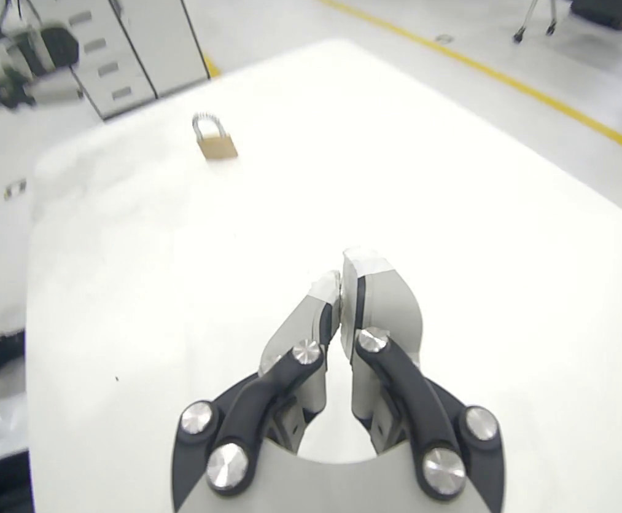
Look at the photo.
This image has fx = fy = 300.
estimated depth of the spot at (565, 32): 210.1 cm.
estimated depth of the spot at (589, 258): 23.3 cm.
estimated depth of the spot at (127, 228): 36.4 cm.
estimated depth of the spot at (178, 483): 6.1 cm.
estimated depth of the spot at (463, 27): 229.4 cm.
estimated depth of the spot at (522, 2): 250.3 cm.
